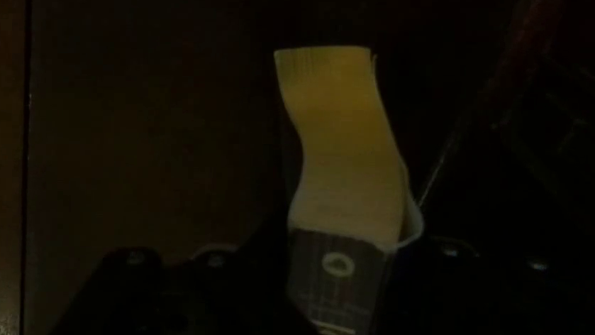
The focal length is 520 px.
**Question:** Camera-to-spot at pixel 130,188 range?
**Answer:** around 28.6 cm

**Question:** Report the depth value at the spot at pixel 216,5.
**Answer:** around 23.9 cm

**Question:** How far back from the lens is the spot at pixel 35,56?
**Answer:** around 24.0 cm

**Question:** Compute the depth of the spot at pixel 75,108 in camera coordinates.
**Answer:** around 25.6 cm

